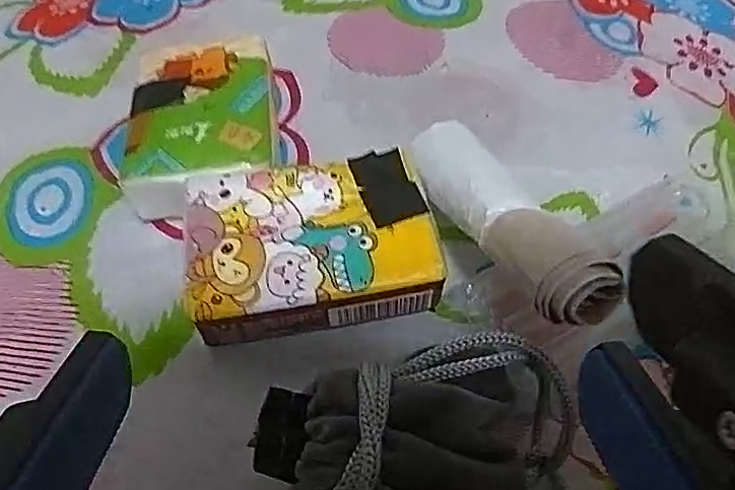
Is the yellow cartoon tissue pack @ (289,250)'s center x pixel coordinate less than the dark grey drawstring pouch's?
yes
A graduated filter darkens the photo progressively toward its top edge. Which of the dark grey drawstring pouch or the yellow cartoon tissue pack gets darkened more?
the yellow cartoon tissue pack
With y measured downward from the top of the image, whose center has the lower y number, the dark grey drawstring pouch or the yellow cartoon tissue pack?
the yellow cartoon tissue pack
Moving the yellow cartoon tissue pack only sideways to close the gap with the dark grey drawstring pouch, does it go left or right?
right
